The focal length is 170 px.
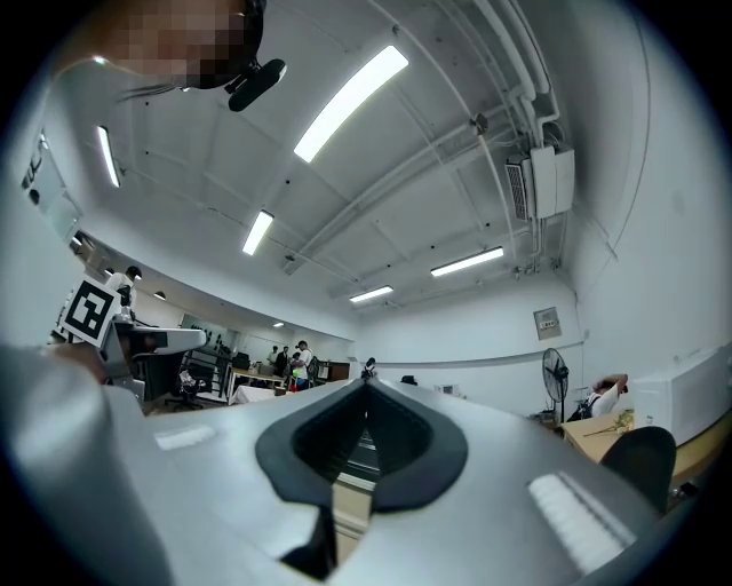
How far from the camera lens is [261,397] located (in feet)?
4.887

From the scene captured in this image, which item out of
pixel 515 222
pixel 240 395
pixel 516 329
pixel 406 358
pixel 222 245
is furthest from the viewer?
pixel 406 358

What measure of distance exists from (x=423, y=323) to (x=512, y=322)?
2.147 metres

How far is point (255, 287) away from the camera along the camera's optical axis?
3780 millimetres

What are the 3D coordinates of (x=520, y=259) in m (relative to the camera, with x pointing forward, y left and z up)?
(2.780, -3.210, 0.691)

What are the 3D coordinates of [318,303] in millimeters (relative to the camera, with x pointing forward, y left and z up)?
(4995, 1369, -328)

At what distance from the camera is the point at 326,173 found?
214.9 cm

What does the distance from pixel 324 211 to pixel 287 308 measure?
2.707 meters

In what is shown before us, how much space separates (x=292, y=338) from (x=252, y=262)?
5.118 meters

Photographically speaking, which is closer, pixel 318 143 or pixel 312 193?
pixel 318 143

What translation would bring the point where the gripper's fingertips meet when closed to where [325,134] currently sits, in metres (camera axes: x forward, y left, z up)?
(1.035, 0.328, 1.407)

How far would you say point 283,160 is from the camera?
1991mm

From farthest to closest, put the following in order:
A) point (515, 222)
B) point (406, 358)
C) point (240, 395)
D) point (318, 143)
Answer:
point (406, 358) > point (515, 222) > point (240, 395) > point (318, 143)

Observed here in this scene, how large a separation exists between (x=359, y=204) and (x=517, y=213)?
2302 mm

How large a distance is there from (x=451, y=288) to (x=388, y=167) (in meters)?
3.095

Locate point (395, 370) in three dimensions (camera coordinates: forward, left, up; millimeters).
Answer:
(4598, -865, -2199)

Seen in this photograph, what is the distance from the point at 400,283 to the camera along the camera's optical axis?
4.509m

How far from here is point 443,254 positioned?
3361 millimetres

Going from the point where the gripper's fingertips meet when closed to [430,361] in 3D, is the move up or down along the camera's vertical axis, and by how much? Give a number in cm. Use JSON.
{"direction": "down", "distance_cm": 164.1}

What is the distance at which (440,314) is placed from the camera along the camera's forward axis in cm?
415.3

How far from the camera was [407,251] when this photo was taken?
3434 mm

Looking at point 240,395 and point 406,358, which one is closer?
point 240,395

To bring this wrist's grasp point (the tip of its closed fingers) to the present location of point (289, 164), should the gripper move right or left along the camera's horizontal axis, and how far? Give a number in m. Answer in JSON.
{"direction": "left", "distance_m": 1.076}

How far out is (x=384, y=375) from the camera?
15.641 feet

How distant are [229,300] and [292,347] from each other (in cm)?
523.5

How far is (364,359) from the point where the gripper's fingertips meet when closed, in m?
5.762
